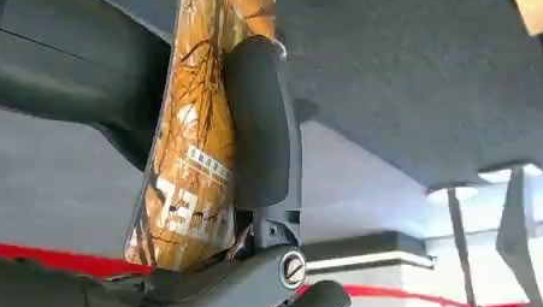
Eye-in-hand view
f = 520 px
**Question:** How far away does the spot at column 312, row 147 sit from the point where this was shot?
(A) 9.9 ft
(B) 2.6 ft
(C) 5.1 ft
**Answer:** (A)

**Question:** I'd like the distance from the camera to the spot at column 484, row 47.
(A) 2.5 ft
(B) 4.1 ft
(C) 6.6 ft
**Answer:** (C)

**Question:** How far does the spot at column 412, row 7 sit from the spot at column 423, row 16?
(A) 1.2 ft
(B) 0.4 ft
(C) 0.7 ft
(D) 0.2 ft
**Answer:** (D)

**Question:** Estimate the camera's range to the spot at column 355, row 33.
(A) 6.2 ft
(B) 9.8 ft
**Answer:** (A)

